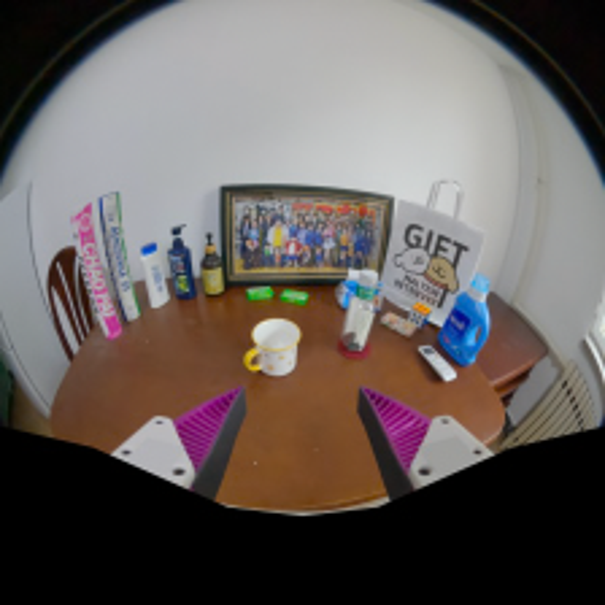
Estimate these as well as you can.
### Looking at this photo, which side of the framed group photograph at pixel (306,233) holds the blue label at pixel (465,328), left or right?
right

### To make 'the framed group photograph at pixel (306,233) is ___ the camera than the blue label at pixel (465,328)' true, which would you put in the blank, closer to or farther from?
farther from

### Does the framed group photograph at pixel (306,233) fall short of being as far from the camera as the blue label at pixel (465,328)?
no

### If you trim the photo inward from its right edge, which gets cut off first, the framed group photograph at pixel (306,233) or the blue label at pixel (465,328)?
the blue label

